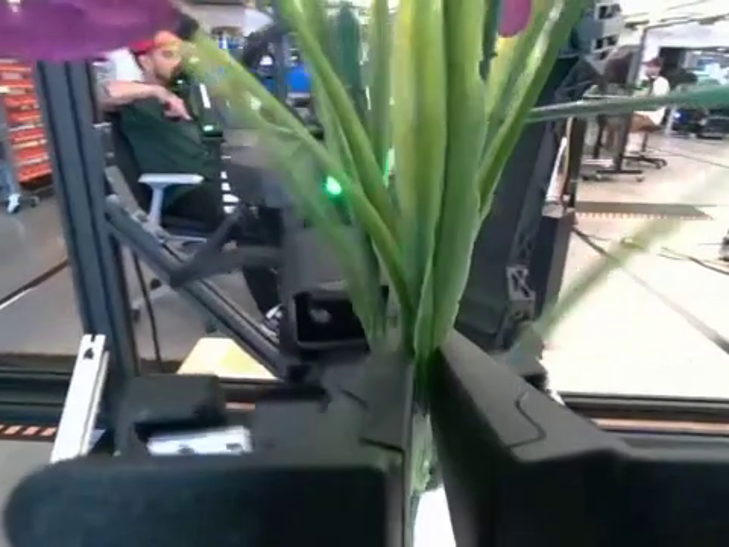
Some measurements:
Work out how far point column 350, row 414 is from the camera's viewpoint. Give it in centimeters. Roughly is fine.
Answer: 7 centimeters
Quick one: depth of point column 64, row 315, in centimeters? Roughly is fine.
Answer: 241 centimeters
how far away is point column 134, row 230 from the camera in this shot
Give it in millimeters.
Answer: 422 millimeters
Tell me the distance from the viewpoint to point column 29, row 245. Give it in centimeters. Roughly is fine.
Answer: 333 centimeters
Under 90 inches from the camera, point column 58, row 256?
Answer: no
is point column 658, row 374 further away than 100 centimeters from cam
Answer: no
